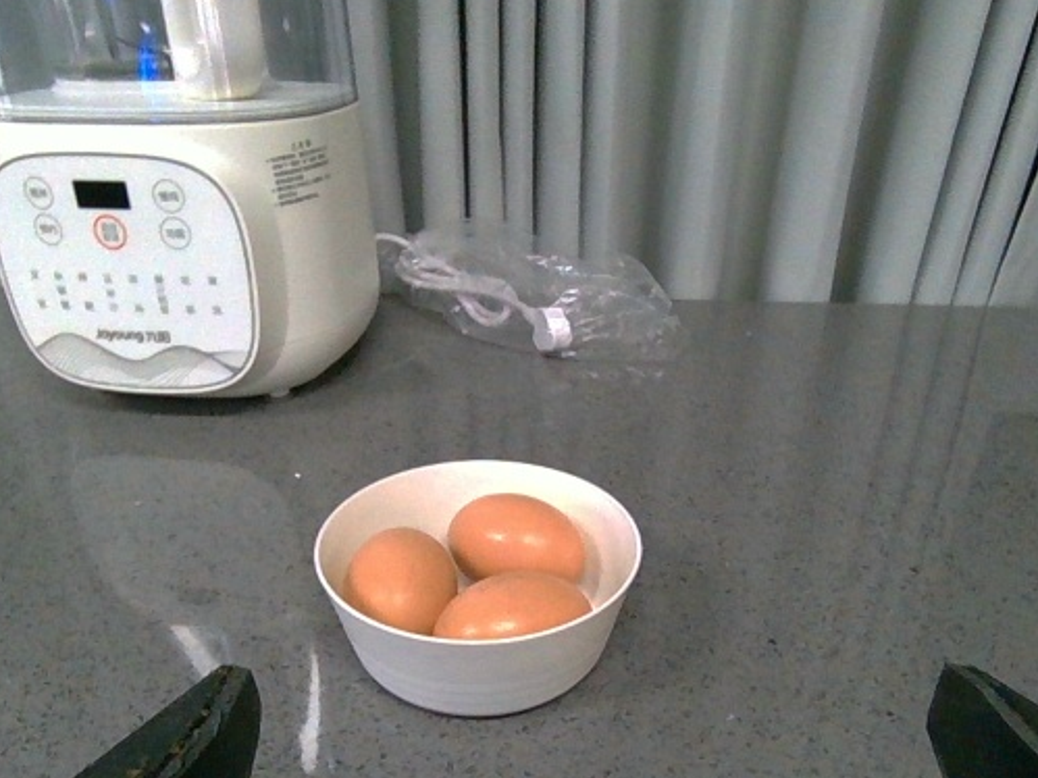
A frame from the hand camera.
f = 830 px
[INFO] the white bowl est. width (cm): 10.9
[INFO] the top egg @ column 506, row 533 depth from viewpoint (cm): 32.2
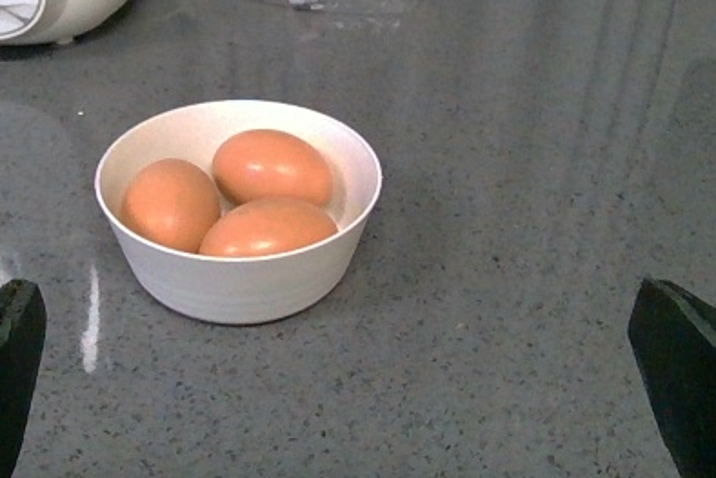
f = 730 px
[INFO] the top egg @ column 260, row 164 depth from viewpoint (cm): 32.1
